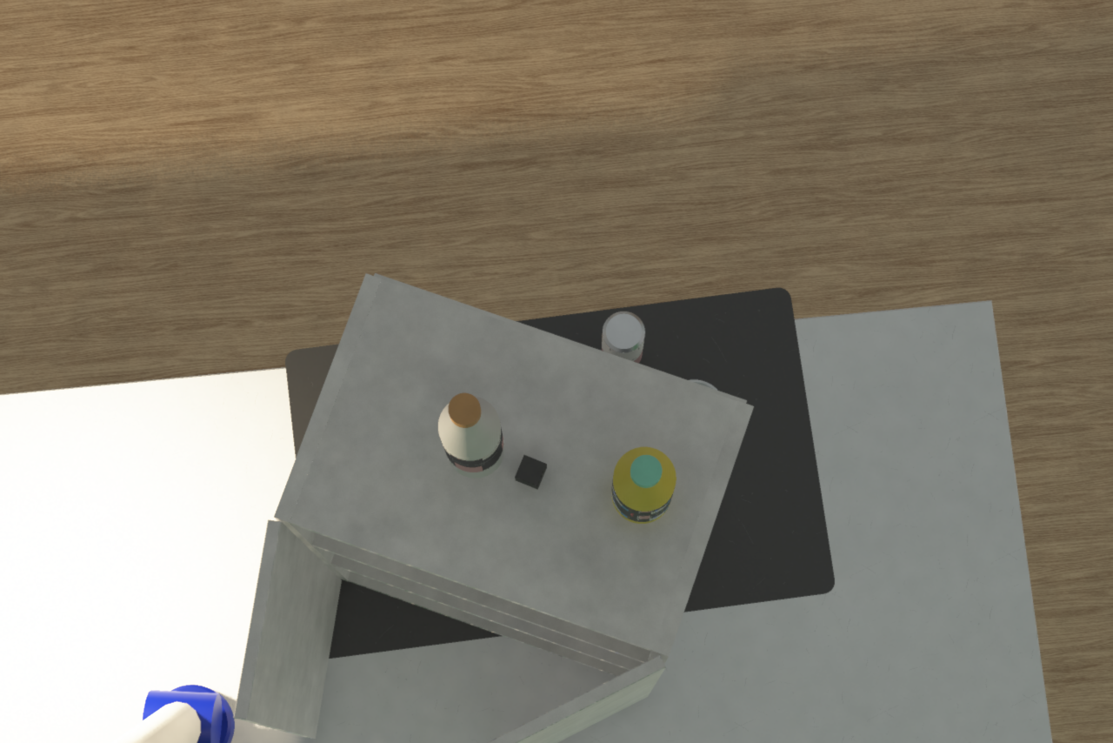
Find the real distance, not the image one, between the block near column 530, row 471 and the can near column 623, row 336. Answer: 55cm
How much deeper does the spot at pixel column 610, row 301 sit in the image than the can near column 623, row 336? Answer: 78cm
Would you say the block near column 530, row 471 lies more than 400cm from where the camera is? True or false? Answer: false
